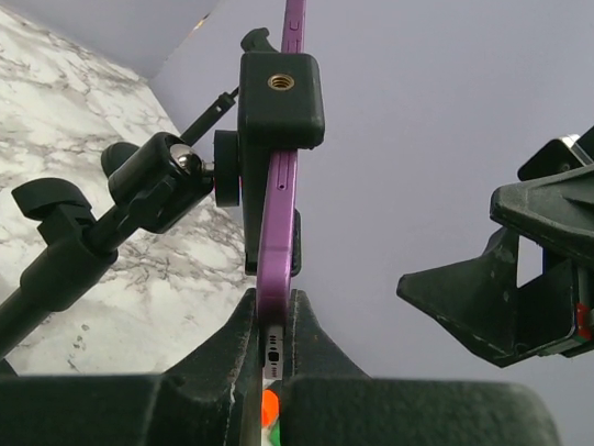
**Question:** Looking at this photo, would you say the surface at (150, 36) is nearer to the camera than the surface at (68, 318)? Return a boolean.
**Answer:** False

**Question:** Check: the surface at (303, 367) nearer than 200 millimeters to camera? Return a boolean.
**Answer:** True

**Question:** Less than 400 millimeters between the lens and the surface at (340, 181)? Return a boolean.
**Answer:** False

